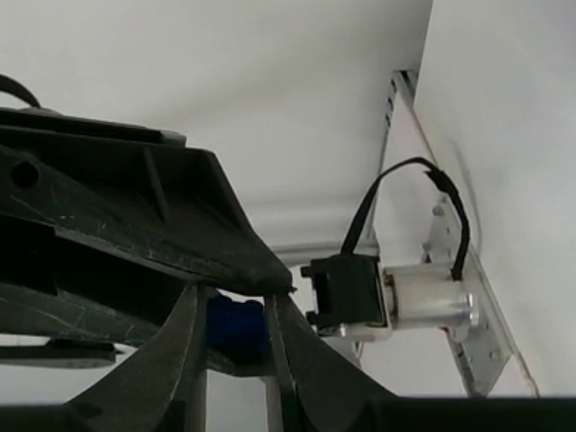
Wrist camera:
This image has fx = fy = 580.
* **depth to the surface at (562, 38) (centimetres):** 40.8
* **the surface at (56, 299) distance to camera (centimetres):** 16.5
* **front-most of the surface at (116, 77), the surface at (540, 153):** surface at (540, 153)
